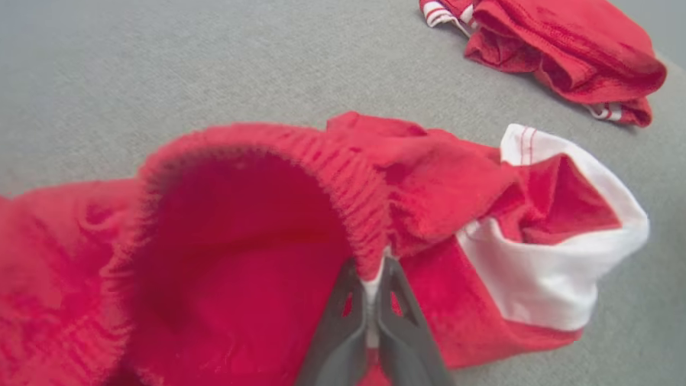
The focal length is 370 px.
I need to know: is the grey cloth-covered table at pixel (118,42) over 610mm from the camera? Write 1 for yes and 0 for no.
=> 0
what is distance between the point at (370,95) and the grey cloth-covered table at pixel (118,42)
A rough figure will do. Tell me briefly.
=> Somewhere around 154mm.
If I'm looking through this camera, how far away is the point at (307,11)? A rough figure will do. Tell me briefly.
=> Approximately 295mm.
